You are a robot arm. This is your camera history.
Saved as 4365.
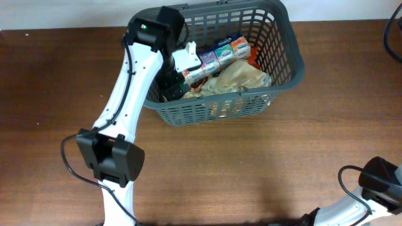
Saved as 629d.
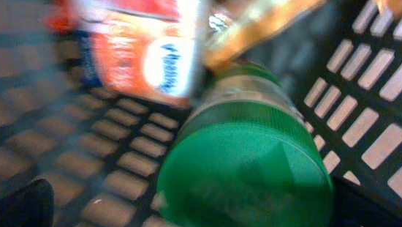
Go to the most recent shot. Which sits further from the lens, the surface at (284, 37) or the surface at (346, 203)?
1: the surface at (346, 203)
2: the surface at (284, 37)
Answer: 2
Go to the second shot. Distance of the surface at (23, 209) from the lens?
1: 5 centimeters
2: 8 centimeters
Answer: 2
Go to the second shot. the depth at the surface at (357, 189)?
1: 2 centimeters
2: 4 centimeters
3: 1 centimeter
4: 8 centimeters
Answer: 4
